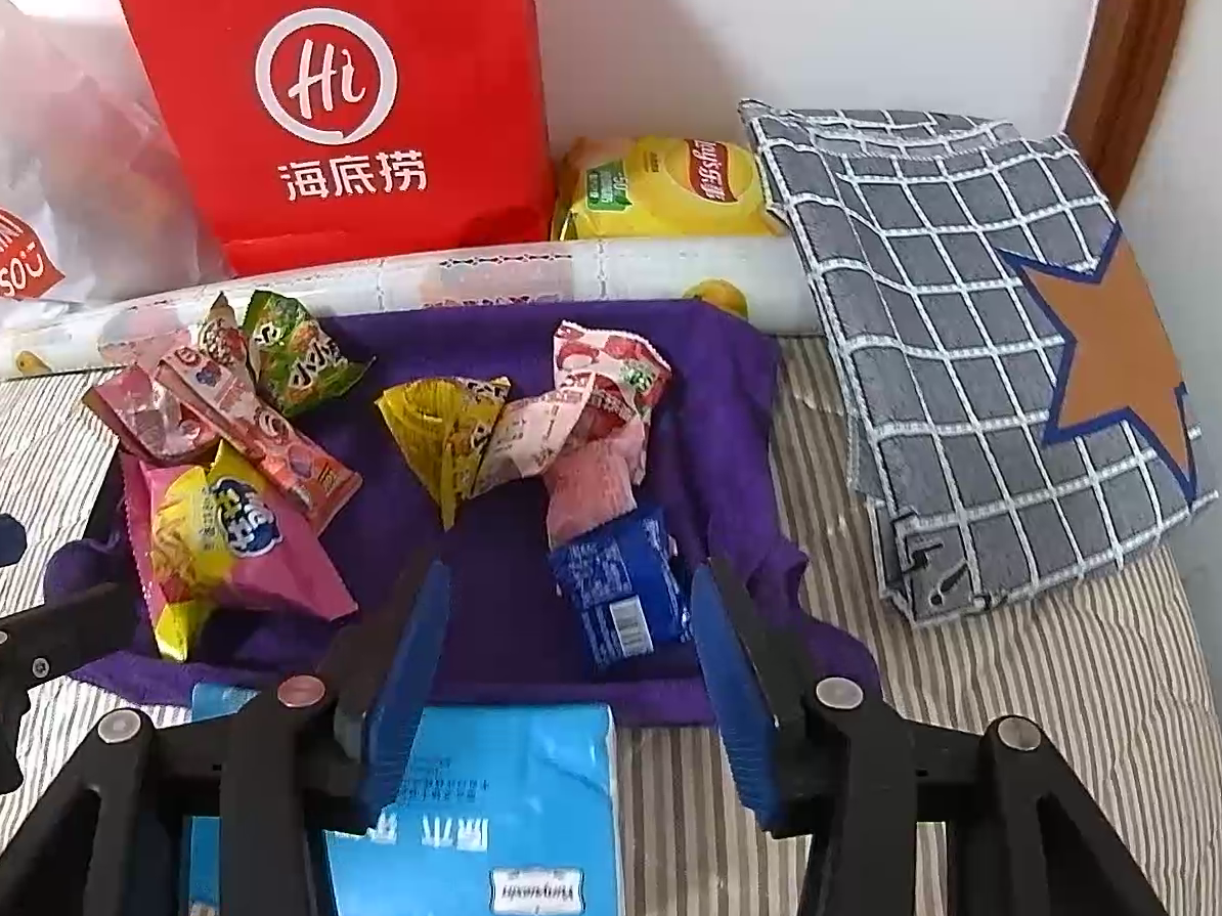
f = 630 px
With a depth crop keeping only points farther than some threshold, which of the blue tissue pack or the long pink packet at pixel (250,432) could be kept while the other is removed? the long pink packet
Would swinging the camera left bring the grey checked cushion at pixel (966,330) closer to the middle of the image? no
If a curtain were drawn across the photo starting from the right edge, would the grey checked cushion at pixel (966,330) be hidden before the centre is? yes
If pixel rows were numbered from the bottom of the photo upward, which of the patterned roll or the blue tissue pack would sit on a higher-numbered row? the patterned roll
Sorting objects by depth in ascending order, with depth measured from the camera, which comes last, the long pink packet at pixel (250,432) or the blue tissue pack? the long pink packet
